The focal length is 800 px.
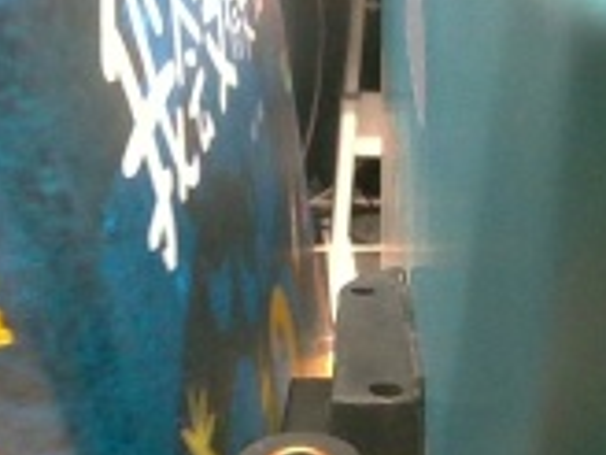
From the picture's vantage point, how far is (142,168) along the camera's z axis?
0.266ft

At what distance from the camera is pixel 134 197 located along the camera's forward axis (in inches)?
3.07

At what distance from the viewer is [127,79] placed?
0.080 meters

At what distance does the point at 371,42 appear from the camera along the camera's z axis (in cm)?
171.5
